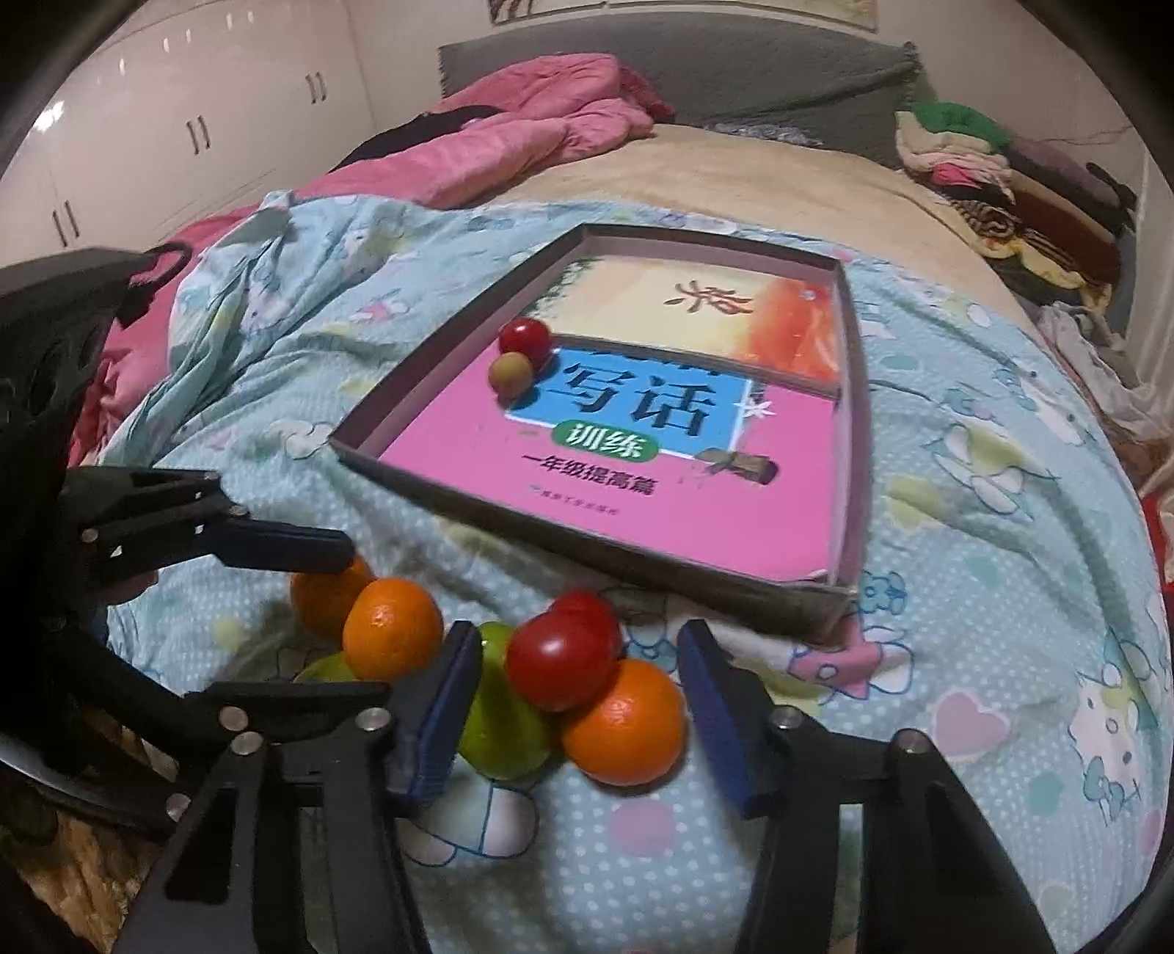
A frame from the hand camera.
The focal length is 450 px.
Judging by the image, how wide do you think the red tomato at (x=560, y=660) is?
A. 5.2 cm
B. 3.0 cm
B
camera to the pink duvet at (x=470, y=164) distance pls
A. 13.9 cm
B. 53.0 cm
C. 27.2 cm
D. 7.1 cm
B
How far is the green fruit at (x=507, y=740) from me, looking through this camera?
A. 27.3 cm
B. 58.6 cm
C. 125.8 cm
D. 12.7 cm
D
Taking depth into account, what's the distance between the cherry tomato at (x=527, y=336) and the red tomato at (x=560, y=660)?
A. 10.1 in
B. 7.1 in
B
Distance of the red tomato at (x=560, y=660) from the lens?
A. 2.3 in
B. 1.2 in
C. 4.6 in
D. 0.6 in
C
